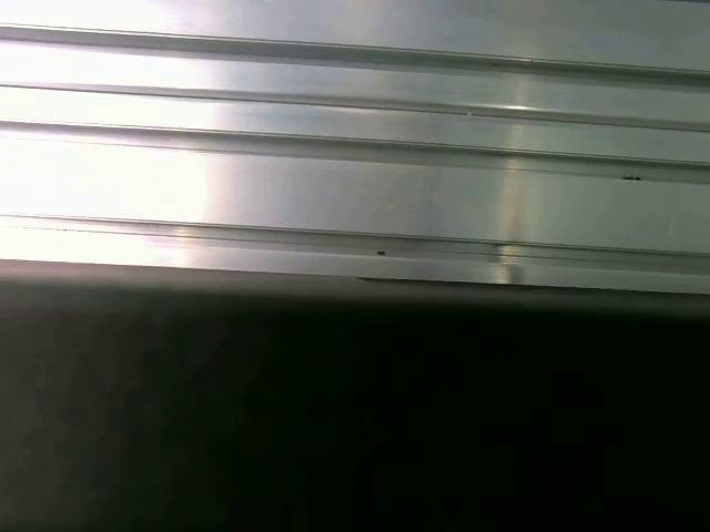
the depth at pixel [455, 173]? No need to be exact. 195 millimeters
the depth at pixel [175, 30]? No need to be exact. 186 millimeters
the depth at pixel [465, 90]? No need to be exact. 190 millimeters
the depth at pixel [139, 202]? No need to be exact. 193 millimeters
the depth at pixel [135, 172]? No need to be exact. 192 millimeters
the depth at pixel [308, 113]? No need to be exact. 191 millimeters
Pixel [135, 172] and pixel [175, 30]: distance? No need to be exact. 63 millimeters
